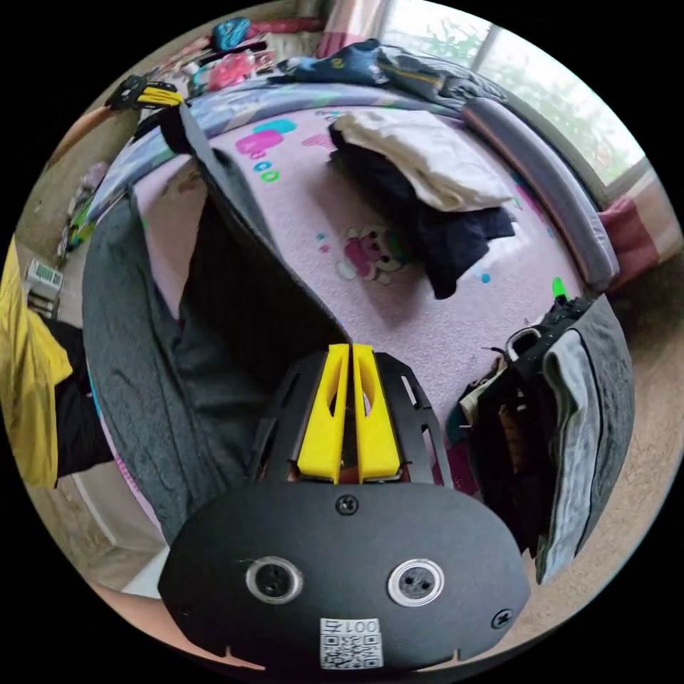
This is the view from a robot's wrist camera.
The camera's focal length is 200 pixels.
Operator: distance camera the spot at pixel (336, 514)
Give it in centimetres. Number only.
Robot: 4.2
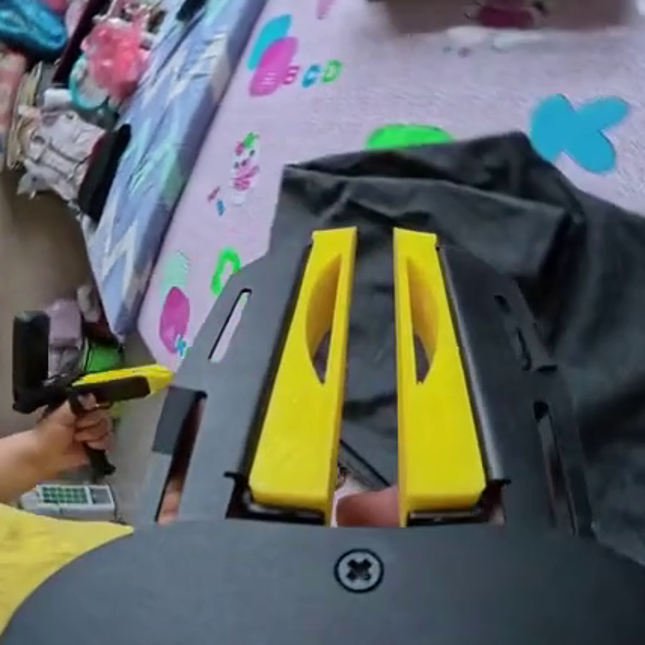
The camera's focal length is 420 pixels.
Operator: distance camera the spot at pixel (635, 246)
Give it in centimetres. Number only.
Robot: 26.6
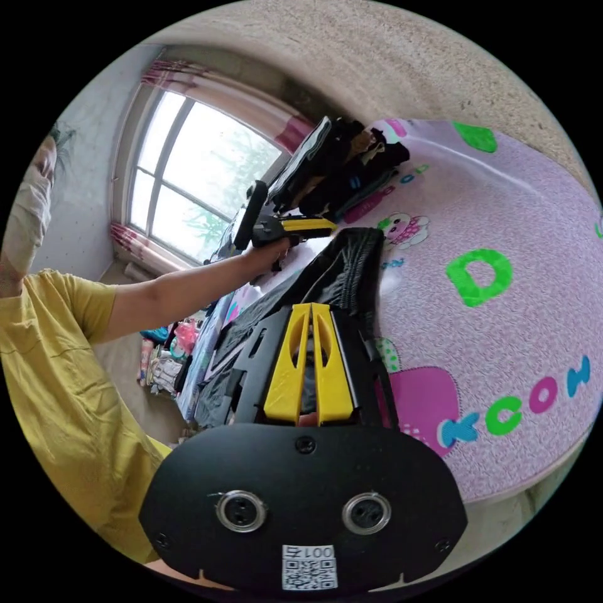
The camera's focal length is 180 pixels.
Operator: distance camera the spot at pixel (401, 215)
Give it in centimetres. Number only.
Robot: 33.9
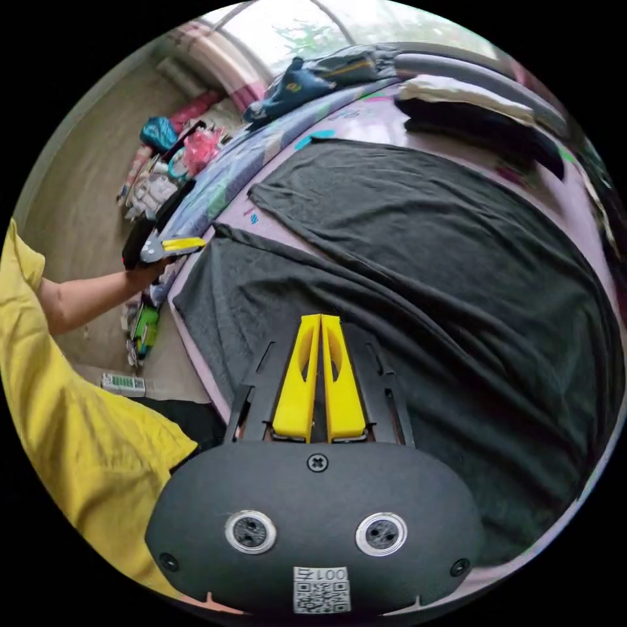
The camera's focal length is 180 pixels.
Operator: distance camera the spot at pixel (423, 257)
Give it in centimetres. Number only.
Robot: 21.0
